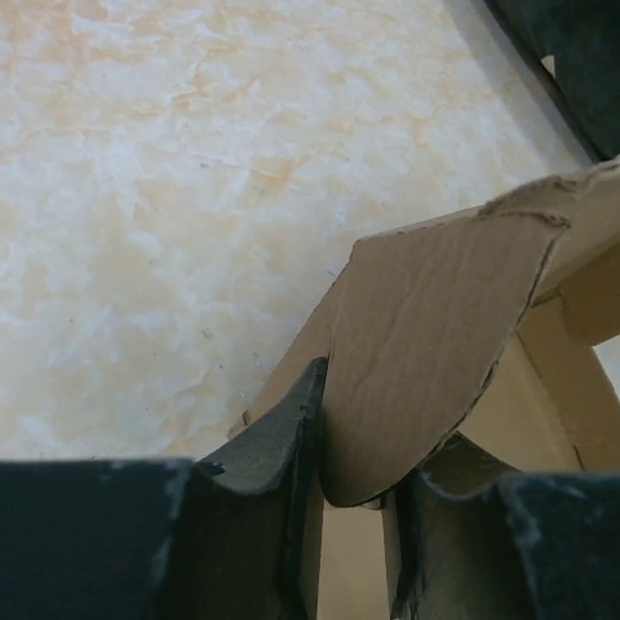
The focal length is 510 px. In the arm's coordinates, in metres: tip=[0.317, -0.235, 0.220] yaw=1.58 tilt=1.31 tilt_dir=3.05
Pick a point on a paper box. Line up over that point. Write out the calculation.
Paper box: at (456, 315)
Where the gripper would land: (358, 375)
Error right in the image ≈ -0.005 m (measured parallel to the ground, though from here the point appears right of the landing spot)
Error up in the image ≈ -0.008 m (measured parallel to the ground, though from here the point appears above the landing spot)
Image right, in the arm's axes = (cos(yaw), sin(yaw)) = (cos(1.58), sin(1.58)) = (-0.009, 1.000)
Image up, in the arm's axes = (-sin(yaw), cos(yaw)) = (-1.000, -0.009)
Move = error right × image right + error up × image up = -0.005 × (-0.009, 1.000) + (-0.008) × (-1.000, -0.009) = (0.008, -0.005) m
Goal = tip + move = (0.317, -0.235) + (0.008, -0.005) = (0.325, -0.240) m
Distance to move = √(0.008² + (-0.005)²) = 0.009 m
Lined up already (within 0.02 m)? 0.009 < 0.02, so yes
